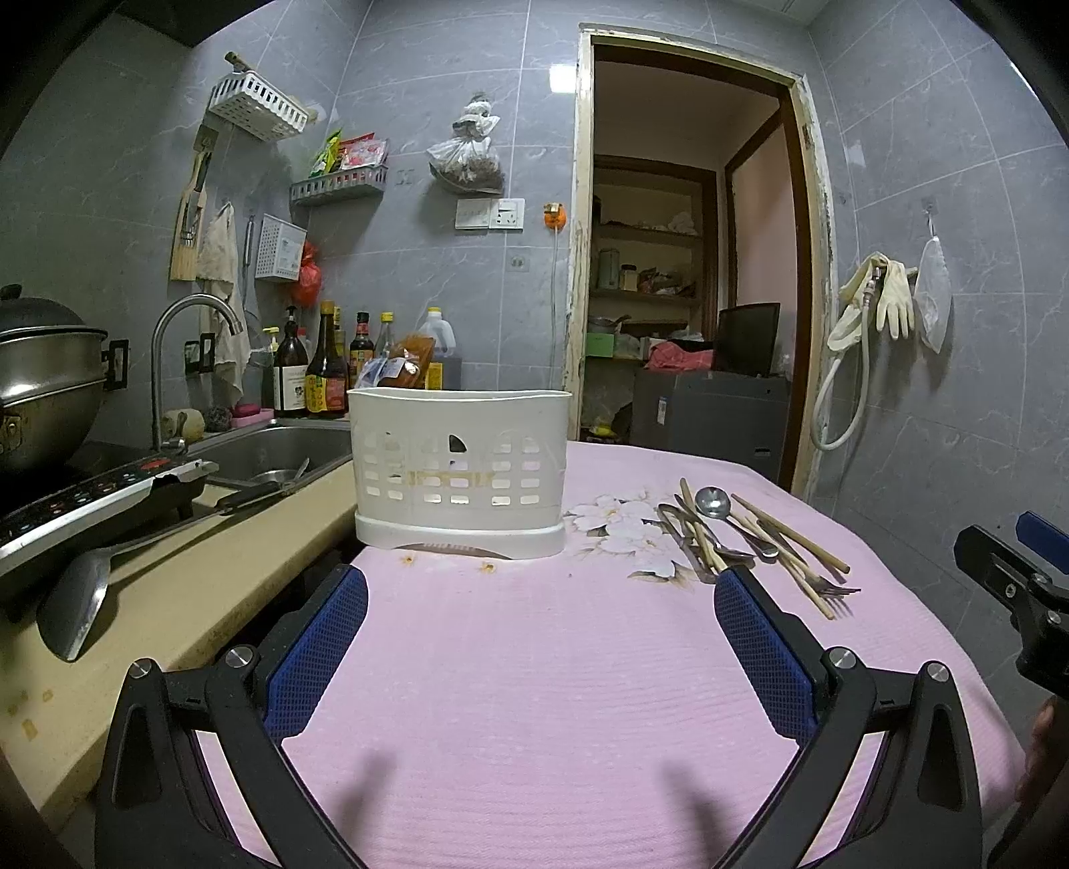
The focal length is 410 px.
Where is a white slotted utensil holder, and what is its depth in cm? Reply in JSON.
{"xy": [460, 462], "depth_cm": 30.7}
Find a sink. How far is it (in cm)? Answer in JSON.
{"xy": [268, 455], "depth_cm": 74.5}
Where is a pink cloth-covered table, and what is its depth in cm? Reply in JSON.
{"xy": [535, 682], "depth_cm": 18.6}
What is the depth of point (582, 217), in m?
0.91
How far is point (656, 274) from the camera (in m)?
2.13
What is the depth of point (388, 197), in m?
0.90
